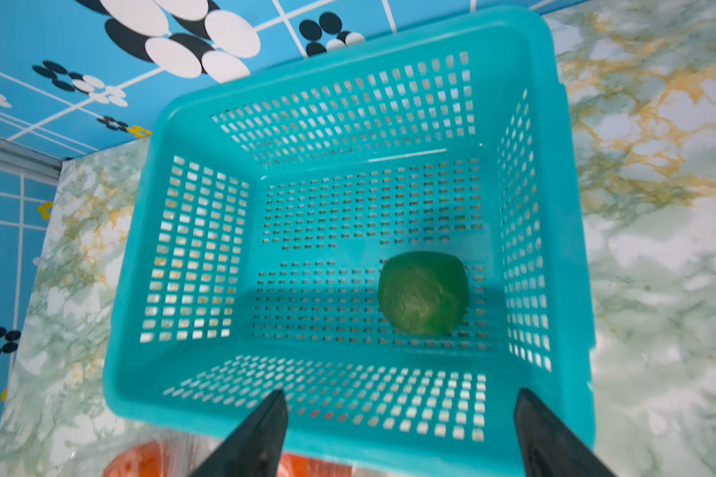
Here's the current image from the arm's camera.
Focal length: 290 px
Input: Gripper needs to go left or right to reach the teal basket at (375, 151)?
Output: From what I can see, left.
Input: I need to line up with the green fruit. How far sideways?
Output: My estimate is 2.1 cm to the right.
Input: Distance from the jaw tips to the teal basket along the approach axis?
Output: That'd be 25.3 cm.
Input: Vertically, in the tool's frame, how far is it from the tool tip's line to the teal basket?
Output: It's 3.1 cm up.
Input: Determine the axial distance between the fingertips and the green fruit.
Output: Roughly 10.8 cm ahead of the tips.
